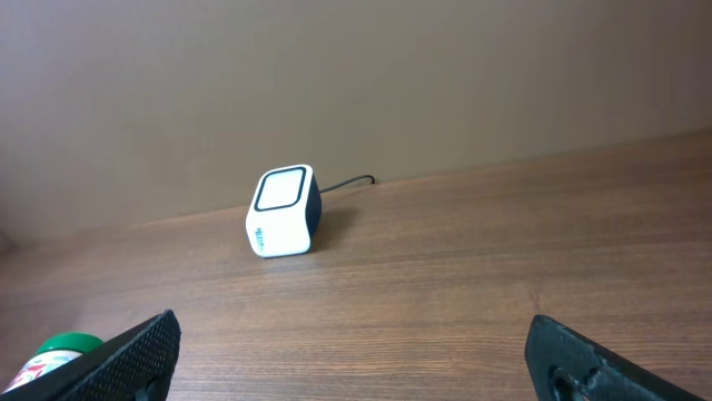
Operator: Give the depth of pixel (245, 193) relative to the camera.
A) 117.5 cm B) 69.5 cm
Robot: B
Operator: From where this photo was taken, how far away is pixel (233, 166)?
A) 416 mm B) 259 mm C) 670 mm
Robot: C
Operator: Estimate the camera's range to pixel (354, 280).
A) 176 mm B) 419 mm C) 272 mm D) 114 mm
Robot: B
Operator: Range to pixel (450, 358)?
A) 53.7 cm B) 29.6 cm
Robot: B
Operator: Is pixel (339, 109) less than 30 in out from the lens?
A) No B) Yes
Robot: B
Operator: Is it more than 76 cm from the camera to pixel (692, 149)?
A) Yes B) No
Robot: B
